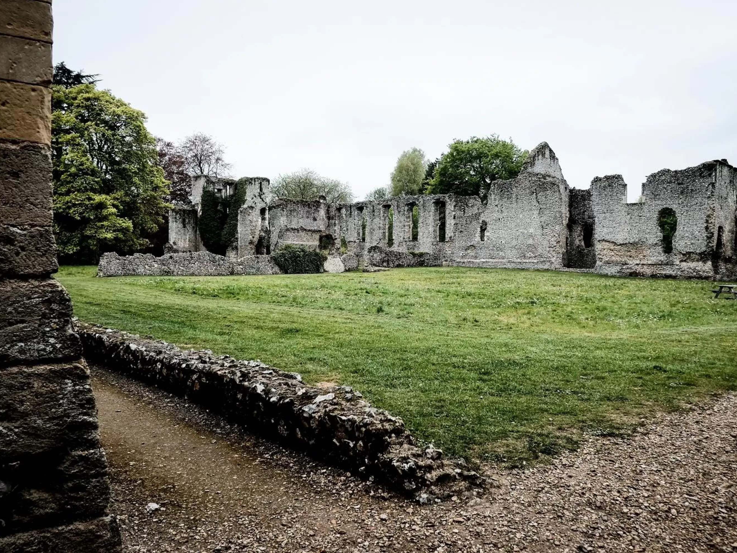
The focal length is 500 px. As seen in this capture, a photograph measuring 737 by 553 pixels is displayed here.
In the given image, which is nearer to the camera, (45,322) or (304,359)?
(45,322)

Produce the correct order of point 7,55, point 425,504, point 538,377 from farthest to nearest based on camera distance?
point 538,377 > point 425,504 > point 7,55

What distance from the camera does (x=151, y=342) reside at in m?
8.63

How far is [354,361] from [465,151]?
49.6 meters

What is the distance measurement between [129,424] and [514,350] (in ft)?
22.2

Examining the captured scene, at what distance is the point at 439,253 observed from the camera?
42.2 m

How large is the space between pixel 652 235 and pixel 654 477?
30.2m

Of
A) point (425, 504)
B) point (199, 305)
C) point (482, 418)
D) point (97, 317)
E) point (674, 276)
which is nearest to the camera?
point (425, 504)

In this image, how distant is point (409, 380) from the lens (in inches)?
296

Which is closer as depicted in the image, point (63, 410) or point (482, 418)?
point (63, 410)

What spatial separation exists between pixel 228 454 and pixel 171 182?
47220 mm

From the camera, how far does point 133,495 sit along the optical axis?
14.8ft

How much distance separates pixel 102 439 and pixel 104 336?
165 inches

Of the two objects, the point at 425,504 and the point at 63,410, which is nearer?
the point at 63,410

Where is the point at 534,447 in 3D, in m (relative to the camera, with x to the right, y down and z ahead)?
(1.75, 1.79, 5.20)

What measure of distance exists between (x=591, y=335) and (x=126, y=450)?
10141 millimetres

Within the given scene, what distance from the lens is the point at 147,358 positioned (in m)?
7.94

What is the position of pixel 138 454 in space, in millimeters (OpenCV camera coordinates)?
(-2461, 1903, 5394)

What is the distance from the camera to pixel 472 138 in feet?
188

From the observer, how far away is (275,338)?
1055 centimetres

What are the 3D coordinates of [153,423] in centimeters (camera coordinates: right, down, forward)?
(-269, 184, 630)

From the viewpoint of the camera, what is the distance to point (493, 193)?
37.9m

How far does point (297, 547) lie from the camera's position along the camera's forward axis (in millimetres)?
3728
